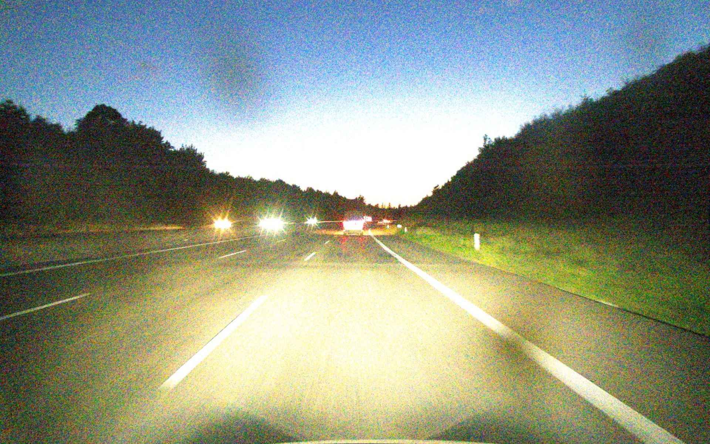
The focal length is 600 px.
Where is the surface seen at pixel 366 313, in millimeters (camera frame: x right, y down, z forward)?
(91, 1462, 9616)

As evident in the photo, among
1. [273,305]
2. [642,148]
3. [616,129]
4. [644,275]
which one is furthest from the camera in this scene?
[616,129]

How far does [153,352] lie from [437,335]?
3527mm

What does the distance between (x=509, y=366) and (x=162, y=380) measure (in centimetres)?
351

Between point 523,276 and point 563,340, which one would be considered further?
point 523,276

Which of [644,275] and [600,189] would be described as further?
[600,189]

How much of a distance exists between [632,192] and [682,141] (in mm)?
3384

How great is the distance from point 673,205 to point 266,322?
686 inches

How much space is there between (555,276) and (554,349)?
905 cm

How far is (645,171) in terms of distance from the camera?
23.3 metres

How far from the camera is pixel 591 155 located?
33.5 metres

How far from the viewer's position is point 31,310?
375 inches

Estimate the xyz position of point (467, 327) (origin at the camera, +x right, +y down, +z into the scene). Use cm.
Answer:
(154, 150, 864)

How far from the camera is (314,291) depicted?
12.5 meters

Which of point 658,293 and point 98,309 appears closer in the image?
point 98,309

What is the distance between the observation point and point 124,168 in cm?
7925

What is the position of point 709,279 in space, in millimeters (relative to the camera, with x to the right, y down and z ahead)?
(5736, 959, 9818)

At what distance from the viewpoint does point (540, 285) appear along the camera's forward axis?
14.2 meters

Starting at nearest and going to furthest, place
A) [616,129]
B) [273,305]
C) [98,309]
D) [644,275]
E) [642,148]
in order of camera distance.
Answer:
1. [98,309]
2. [273,305]
3. [644,275]
4. [642,148]
5. [616,129]

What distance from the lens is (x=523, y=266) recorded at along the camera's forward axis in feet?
61.8

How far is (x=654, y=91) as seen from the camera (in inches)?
1335

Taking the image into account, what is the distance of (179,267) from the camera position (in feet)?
58.0

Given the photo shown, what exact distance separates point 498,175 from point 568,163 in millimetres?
21608
